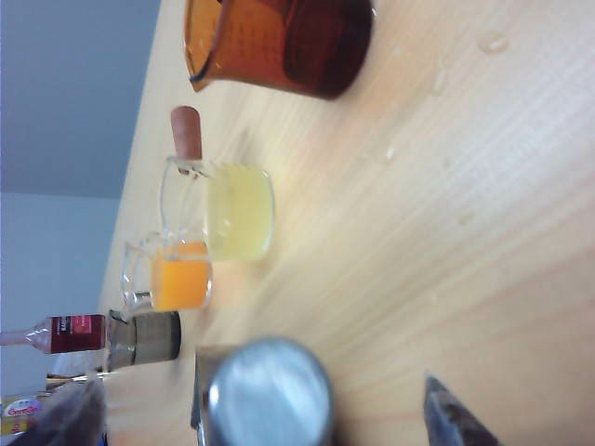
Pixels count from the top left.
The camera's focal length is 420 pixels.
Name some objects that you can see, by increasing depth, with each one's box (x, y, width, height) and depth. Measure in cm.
- glass of orange liquid: [184, 0, 189, 98], 16.5 cm
- glass of yellow liquid: [160, 156, 114, 105], 23.7 cm
- brown wooden handle: [171, 106, 31, 54], 27.3 cm
- glass of orange liquid: [122, 232, 90, 82], 32.6 cm
- grey glass cup: [107, 310, 74, 62], 40.7 cm
- red liquid bottle: [0, 314, 105, 40], 105.7 cm

